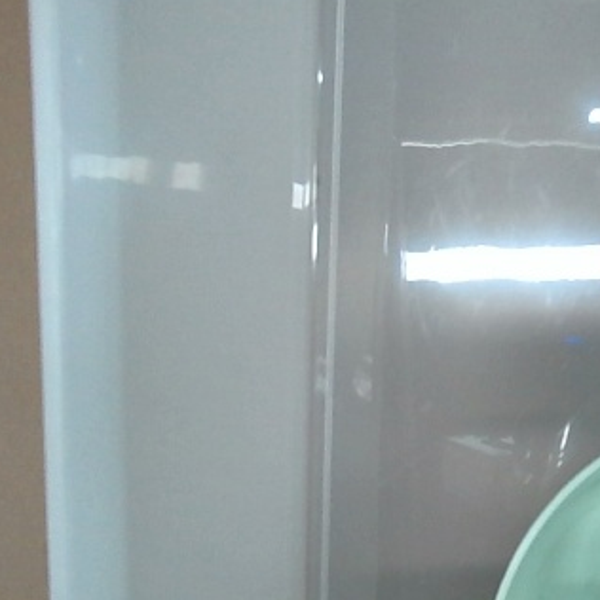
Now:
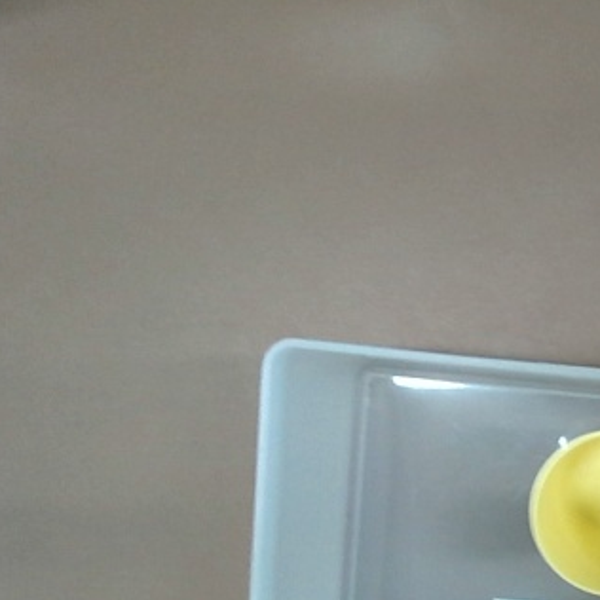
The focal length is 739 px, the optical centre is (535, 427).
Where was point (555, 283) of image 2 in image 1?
out of view
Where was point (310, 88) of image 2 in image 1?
out of view
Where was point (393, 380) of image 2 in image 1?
out of view
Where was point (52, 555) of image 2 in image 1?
out of view
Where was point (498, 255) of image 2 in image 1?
out of view
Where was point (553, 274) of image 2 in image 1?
out of view
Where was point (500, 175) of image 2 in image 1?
out of view
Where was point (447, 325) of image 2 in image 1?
out of view
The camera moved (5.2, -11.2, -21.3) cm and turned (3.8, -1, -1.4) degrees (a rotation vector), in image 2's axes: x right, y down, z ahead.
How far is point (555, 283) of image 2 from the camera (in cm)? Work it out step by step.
Same point in image 1: out of view, so can't triangulate
Depth by eye ≈ 41.7 cm
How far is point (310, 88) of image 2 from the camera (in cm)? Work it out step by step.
Same point in image 1: out of view, so can't triangulate
Depth by eye ≈ 42.3 cm
